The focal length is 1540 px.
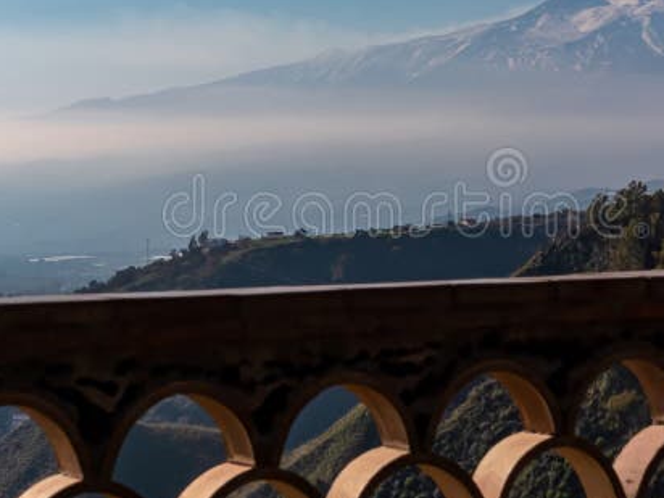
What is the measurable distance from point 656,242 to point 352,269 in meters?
9.42

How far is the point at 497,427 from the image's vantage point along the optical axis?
2063 centimetres

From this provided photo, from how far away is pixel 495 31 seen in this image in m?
54.8

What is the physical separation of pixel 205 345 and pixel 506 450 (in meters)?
1.15

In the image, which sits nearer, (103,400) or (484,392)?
(103,400)

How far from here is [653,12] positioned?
188 ft

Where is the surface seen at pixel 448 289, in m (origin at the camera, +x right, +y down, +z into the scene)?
(0.37, 0.13, 4.86)

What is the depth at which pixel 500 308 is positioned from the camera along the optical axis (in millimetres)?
4928

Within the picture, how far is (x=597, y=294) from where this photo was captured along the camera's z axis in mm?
5109

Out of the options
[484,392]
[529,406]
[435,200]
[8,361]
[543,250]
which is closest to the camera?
[8,361]

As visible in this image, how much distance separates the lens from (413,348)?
4825mm

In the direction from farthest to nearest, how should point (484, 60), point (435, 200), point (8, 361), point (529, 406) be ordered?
point (484, 60) → point (435, 200) → point (529, 406) → point (8, 361)

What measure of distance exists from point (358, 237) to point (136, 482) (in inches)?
381

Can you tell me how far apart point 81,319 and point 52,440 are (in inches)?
13.5

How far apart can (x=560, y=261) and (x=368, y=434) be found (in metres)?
5.57

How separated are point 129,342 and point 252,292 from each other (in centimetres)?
44

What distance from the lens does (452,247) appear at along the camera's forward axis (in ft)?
114

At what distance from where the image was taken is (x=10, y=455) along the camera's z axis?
2827 centimetres

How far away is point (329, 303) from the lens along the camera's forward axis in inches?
183

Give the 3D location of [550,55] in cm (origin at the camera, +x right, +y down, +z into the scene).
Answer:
(711, -630, 4964)

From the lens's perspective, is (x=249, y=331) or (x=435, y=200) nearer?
(x=249, y=331)

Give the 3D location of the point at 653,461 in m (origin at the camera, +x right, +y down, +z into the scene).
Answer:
(1.09, 0.72, 5.21)

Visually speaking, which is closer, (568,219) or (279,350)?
(279,350)
